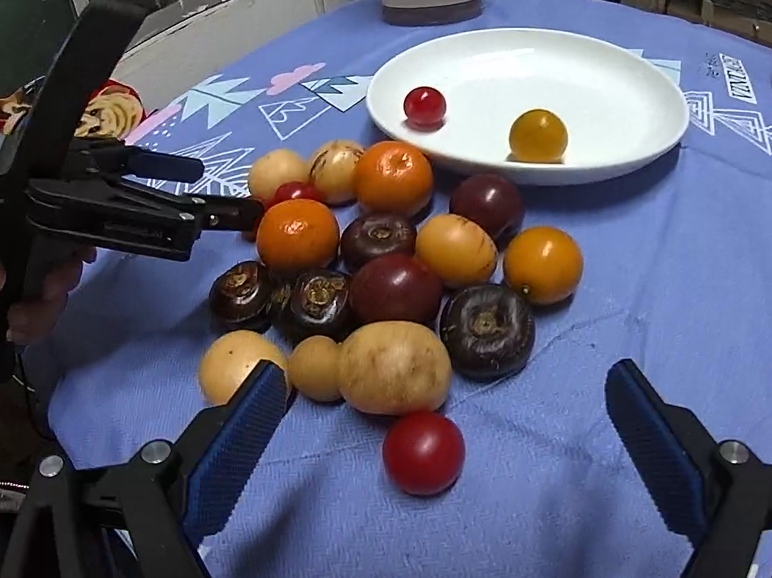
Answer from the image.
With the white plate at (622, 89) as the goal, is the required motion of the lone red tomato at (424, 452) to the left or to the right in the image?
Right

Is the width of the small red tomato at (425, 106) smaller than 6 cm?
Yes

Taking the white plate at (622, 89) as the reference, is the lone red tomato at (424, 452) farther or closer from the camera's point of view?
Closer

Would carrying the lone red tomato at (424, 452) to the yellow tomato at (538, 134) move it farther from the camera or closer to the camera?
Farther

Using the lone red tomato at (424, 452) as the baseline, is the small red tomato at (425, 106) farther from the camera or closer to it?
Farther

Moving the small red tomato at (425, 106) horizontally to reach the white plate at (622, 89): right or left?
Right

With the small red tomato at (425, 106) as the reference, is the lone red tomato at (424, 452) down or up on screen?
Down

